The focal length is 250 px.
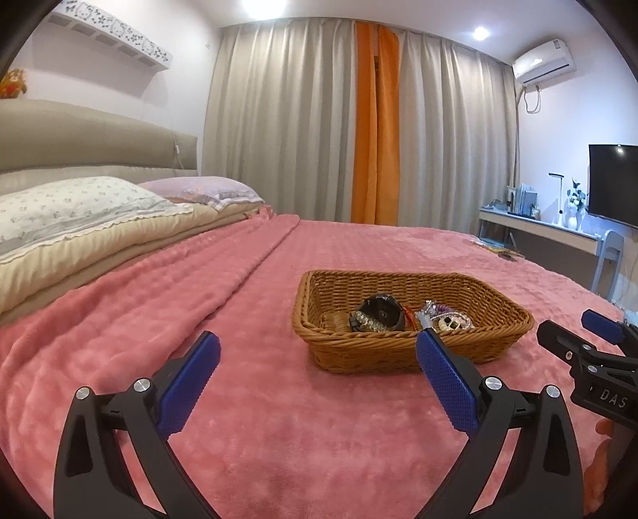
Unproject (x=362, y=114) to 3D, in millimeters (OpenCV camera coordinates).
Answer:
(373, -1287, 1805)

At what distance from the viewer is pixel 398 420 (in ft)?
0.554

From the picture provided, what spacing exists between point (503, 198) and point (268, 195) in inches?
90.80

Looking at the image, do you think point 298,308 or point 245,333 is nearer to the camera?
point 298,308

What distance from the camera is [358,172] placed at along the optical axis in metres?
1.945

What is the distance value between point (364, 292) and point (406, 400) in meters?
0.193

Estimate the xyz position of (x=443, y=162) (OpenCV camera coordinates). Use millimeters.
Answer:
(1131, -928, 1889)

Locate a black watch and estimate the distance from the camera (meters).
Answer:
(378, 312), 0.286 meters

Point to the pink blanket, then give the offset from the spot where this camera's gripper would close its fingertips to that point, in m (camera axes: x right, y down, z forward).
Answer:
(279, 418), offset (-0.032, 0.091, 0.040)

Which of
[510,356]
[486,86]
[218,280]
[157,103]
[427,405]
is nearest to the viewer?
[427,405]

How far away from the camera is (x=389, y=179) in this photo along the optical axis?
76.73 inches

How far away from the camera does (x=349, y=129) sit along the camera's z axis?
6.004 ft

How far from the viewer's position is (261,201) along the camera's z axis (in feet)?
4.598

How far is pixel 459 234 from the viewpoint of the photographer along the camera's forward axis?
4.397 ft

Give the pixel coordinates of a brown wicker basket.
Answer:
(514, 319)

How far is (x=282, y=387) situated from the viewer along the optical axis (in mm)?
208

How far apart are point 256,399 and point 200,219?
2.057 ft

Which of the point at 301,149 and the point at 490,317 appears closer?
the point at 490,317

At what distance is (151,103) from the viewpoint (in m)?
1.068

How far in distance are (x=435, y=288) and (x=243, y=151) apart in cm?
207.9
